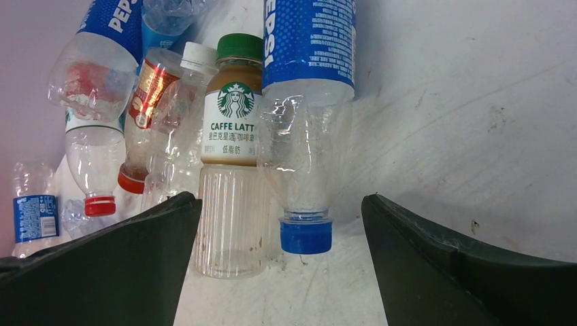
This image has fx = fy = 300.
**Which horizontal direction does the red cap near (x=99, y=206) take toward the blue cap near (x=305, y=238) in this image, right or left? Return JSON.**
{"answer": "right"}

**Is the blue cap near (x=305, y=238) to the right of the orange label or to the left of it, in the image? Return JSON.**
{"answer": "right"}

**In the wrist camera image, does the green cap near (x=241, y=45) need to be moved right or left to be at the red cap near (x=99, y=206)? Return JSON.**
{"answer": "left"}

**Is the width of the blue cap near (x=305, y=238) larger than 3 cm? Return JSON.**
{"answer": false}

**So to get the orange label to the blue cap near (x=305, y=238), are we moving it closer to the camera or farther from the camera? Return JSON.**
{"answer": "closer"}

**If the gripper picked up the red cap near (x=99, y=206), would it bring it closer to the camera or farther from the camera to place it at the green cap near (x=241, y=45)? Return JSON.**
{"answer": "closer"}

